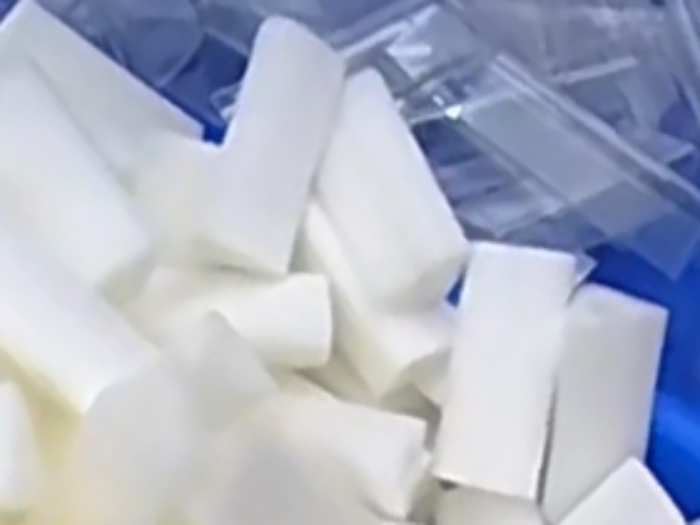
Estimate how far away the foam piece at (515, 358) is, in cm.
29.8
